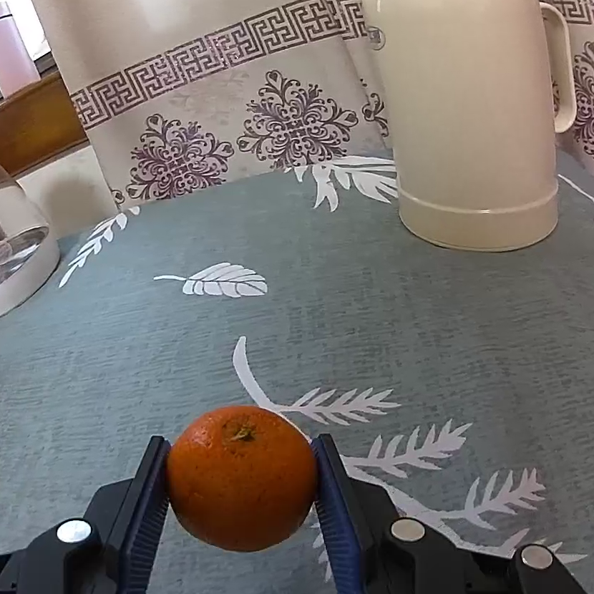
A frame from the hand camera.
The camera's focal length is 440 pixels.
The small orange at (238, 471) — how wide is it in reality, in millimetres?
The small orange at (238, 471): about 37 millimetres.
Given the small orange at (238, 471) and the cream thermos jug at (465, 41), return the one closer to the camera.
The small orange is closer.
